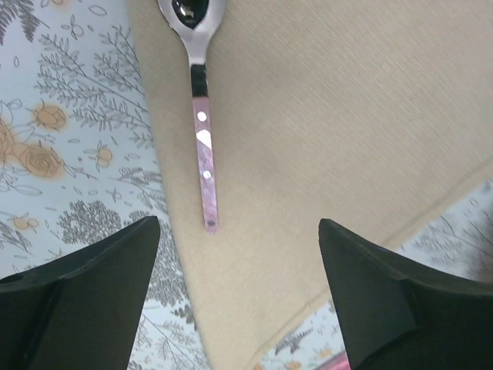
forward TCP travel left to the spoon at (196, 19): 123 mm
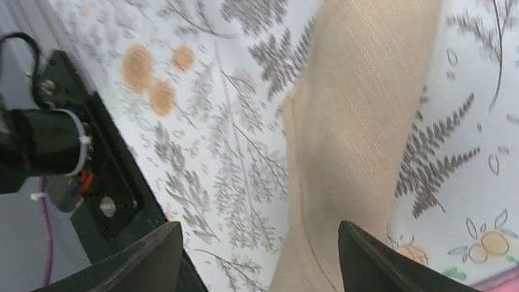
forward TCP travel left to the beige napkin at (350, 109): 66 mm
